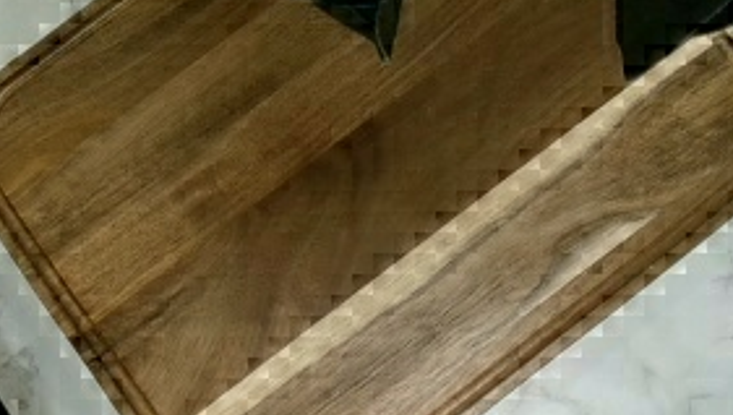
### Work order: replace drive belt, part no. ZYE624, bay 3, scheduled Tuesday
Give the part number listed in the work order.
ZYE624

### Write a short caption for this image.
Wooden board on a marbled surface

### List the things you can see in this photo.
A wooden board, a pale marbled surface and dark pointed shapes at the top edge.

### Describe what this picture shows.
A brown wooden board with a grooved edge and a pale diagonal stripe lies on a whitish marbled surface, with dark shapes poking in at the top.

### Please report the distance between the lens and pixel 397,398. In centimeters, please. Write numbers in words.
Forty-two centimetres

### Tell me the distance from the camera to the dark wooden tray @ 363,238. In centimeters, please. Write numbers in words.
Forty-four centimetres

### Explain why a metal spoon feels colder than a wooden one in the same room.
Metal conducts heat away from your hand faster than wood does.

